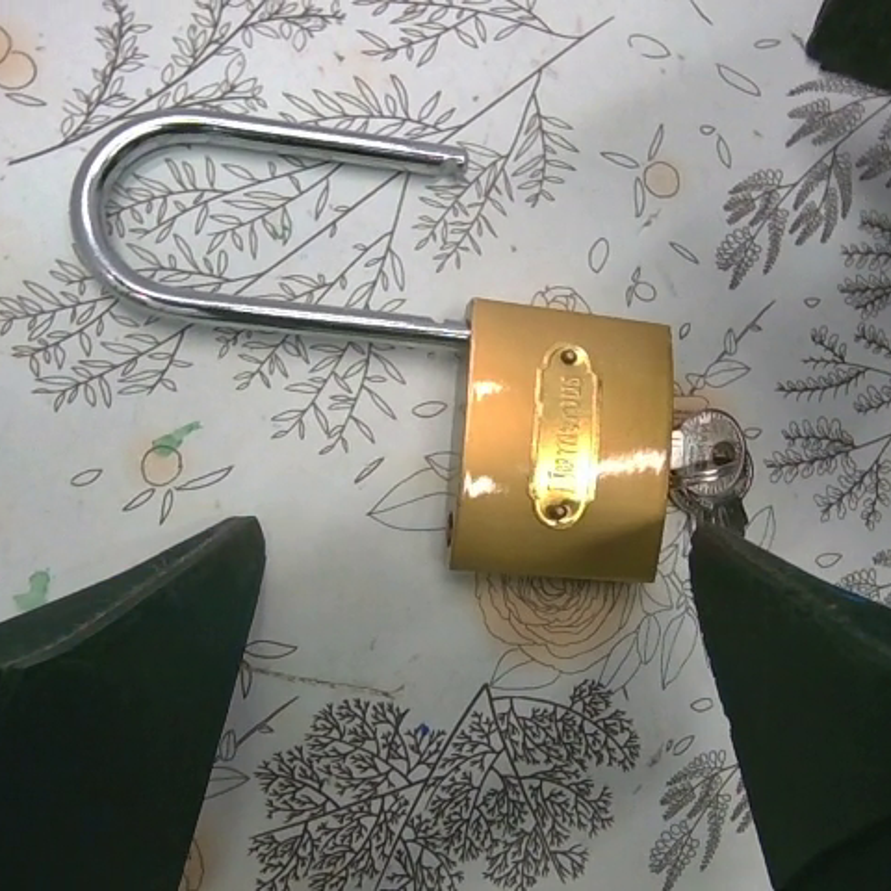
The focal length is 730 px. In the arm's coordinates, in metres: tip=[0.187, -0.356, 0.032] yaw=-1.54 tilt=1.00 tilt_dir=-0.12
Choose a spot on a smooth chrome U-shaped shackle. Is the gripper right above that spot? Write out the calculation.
Smooth chrome U-shaped shackle: pixel (154, 130)
Spot straight below the gripper: (474, 540)
Gap right in the image: about -0.067 m
Gap up in the image: about 0.085 m
Image right, in the arm's axes = (cos(yaw), sin(yaw)) = (cos(-1.54), sin(-1.54)) = (0.031, -1.000)
Image up, in the arm's axes = (-sin(yaw), cos(yaw)) = (1.000, 0.031)
Move = gap right * image right + gap up * image up = -0.067 * (0.031, -1.000) + 0.085 * (1.000, 0.031) = (0.083, 0.070) m
Goal = tip + move = (0.187, -0.356) + (0.083, 0.070) = (0.270, -0.286) m
Distance to move = sqrt(0.083^2 + 0.070^2) = 0.109 m
Lined up (within 0.02 m)? 0.109 >= 0.02, so no
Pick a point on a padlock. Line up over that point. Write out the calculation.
Padlock: pixel (576, 444)
Spot straight below the gripper: (474, 540)
Gap right in the image: about 0.020 m
Gap up in the image: about 0.019 m
Image right, in the arm's axes = (cos(yaw), sin(yaw)) = (cos(-1.54), sin(-1.54)) = (0.031, -1.000)
Image up, in the arm's axes = (-sin(yaw), cos(yaw)) = (1.000, 0.031)
Move = gap right * image right + gap up * image up = 0.020 * (0.031, -1.000) + 0.019 * (1.000, 0.031) = (0.020, -0.019) m
Goal = tip + move = (0.187, -0.356) + (0.020, -0.019) = (0.207, -0.375) m
Distance to move = sqrt(0.020^2 + (-0.019)^2) = 0.028 m
Lined up before moving (within 0.02 m)? 0.028 >= 0.02, so no
